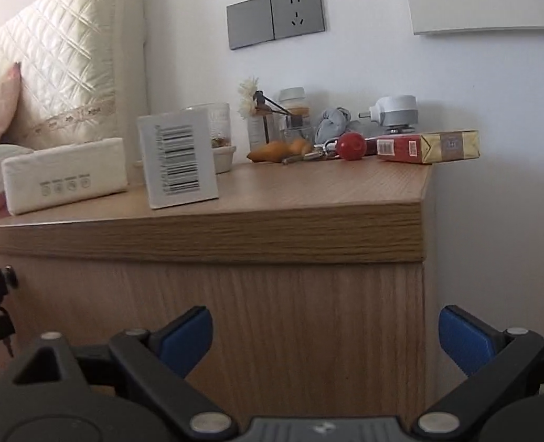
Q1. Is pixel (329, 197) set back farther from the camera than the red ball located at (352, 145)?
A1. No.

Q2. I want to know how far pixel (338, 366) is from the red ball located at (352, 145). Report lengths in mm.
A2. 253 mm.

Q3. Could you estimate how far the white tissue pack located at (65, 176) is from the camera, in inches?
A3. 14.0 in.

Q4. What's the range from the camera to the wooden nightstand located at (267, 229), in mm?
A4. 168 mm.

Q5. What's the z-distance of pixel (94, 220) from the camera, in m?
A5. 0.215 m.

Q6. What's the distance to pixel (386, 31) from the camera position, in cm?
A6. 53.5 cm.

